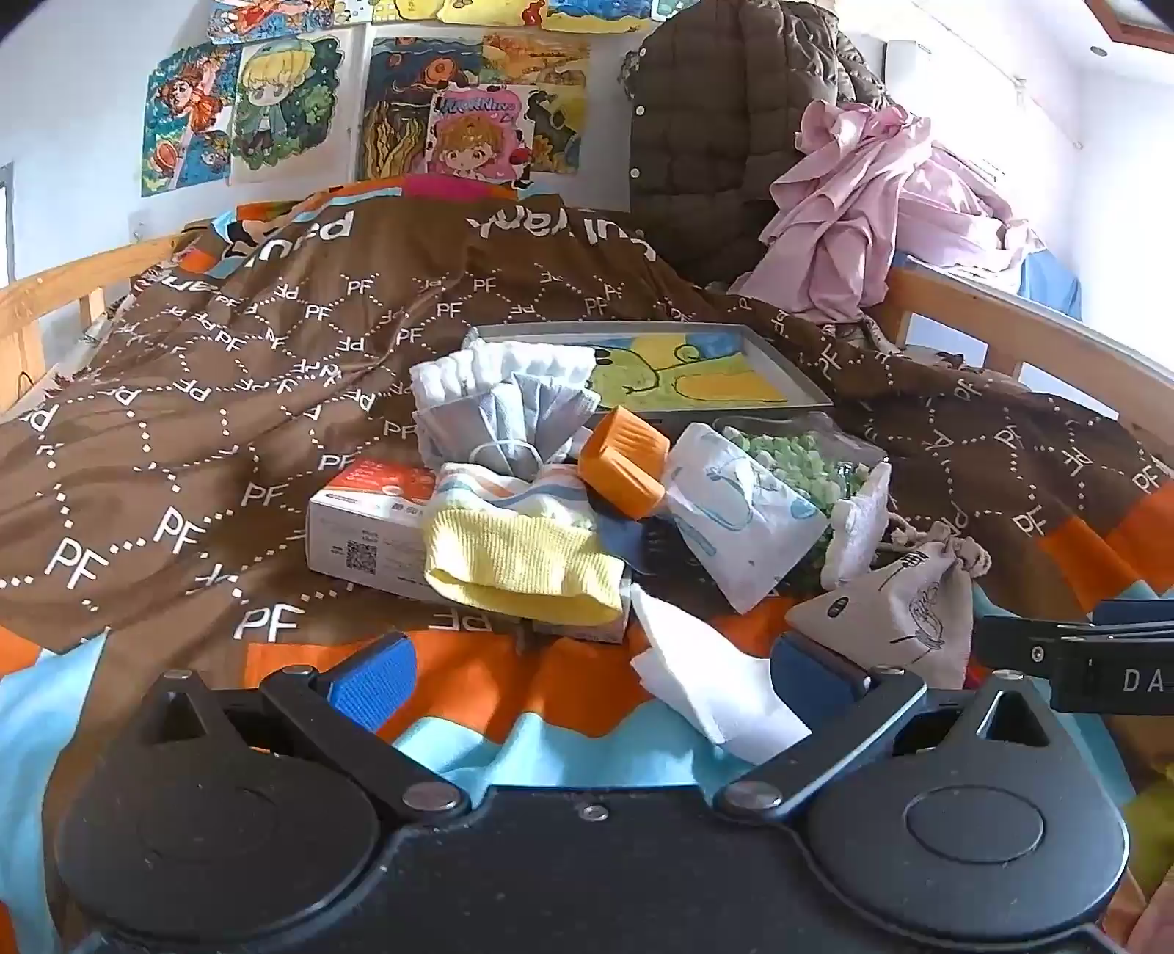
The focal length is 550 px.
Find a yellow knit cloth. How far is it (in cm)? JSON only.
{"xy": [503, 561], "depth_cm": 26.1}
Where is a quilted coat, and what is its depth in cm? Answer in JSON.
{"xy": [723, 84], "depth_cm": 77.0}
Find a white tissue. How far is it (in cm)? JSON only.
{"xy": [695, 671], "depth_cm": 22.6}
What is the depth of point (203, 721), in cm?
6.5
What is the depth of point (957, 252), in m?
0.60
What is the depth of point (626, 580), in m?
0.30
